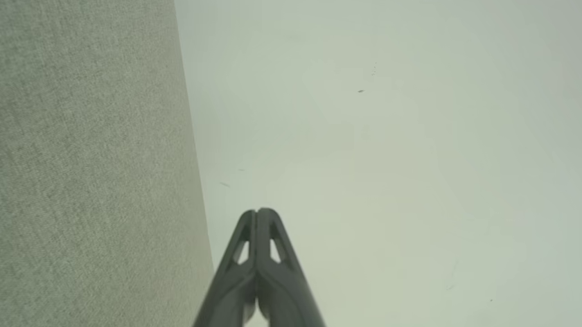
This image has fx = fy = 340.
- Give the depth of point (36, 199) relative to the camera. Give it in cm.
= 15.6
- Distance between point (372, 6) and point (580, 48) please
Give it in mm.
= 292
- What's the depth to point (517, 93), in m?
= 0.525
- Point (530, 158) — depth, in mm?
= 558
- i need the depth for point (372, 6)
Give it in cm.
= 48.5
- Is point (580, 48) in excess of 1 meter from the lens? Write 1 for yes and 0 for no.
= 0
